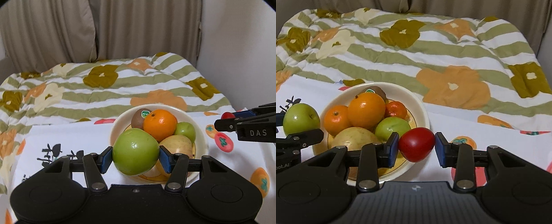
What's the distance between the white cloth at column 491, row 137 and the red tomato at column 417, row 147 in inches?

7.5in

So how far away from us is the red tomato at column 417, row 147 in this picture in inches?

5.0in

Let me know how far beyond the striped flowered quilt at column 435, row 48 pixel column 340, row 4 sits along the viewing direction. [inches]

19.5in

